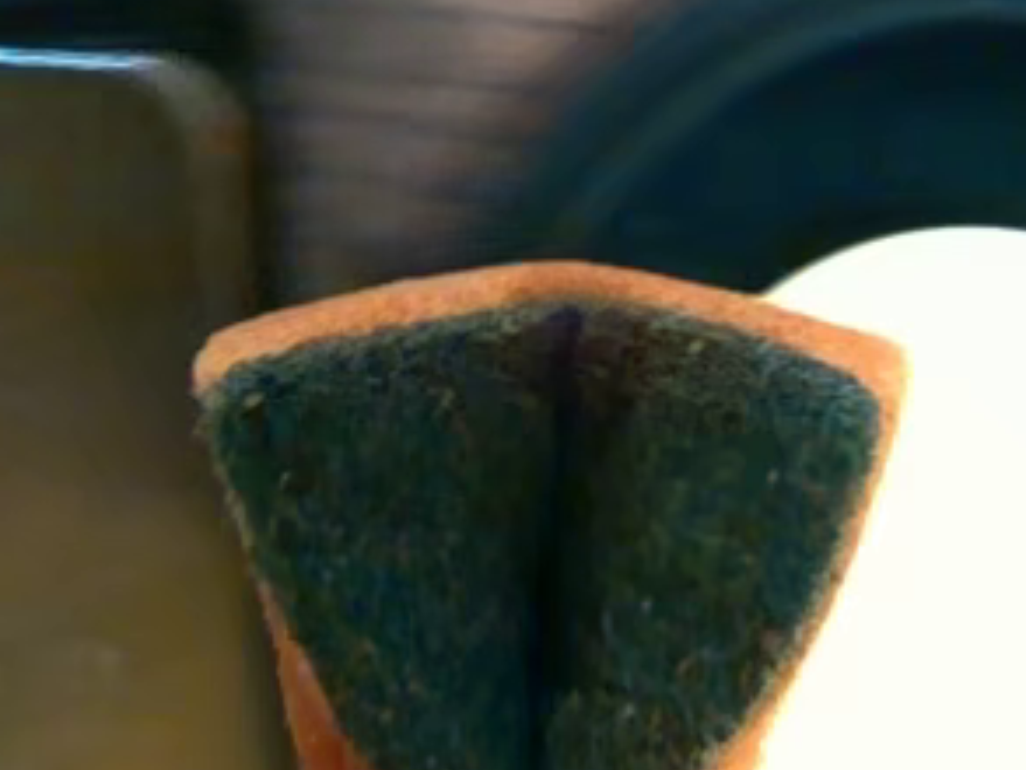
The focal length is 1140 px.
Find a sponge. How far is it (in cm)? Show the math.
Location: (548, 453)
Edges: (276, 626), (875, 481)
Size in the image = √((875 - 276)² + (626 - 481)²) = 616 px
Real size ≈ 4.5 cm
Depth = focal length × real size / size in the image = 1140 × 4.5 / 616 = 8.3 cm
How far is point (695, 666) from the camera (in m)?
0.082
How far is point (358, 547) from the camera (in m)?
0.083
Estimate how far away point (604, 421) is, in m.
0.084
